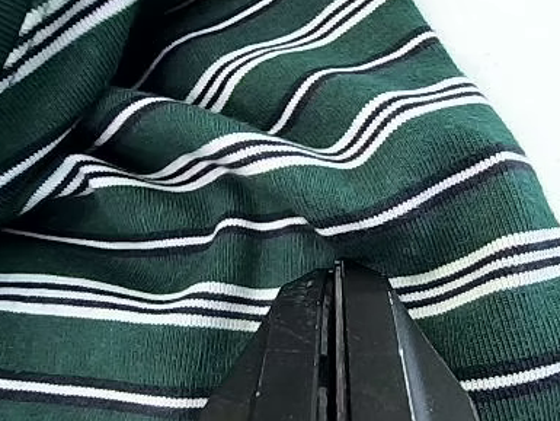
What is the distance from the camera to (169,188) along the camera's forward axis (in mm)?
105

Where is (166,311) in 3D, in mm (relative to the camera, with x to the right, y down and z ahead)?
(-24, 21, 93)

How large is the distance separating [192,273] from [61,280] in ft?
0.097

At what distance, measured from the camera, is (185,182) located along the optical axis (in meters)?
0.105

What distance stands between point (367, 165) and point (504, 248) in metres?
0.032

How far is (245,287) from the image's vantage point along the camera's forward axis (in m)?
0.094

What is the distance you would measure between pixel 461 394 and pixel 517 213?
0.131ft

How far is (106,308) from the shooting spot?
9.5 centimetres

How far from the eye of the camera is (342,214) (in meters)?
0.092

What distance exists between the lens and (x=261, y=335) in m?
0.069

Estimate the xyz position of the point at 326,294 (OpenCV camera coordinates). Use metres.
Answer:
(0.009, 0.016, 0.081)

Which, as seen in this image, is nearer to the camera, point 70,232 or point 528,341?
point 528,341

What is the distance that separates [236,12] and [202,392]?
0.096 m

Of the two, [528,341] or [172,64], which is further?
[172,64]

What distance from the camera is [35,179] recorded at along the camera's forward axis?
0.106 metres

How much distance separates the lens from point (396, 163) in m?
0.092

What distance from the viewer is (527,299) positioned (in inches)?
3.00

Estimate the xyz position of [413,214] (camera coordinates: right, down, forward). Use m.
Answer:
(0.027, 0.001, 0.087)

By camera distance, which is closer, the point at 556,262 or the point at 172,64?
the point at 556,262

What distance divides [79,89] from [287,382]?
0.079 m
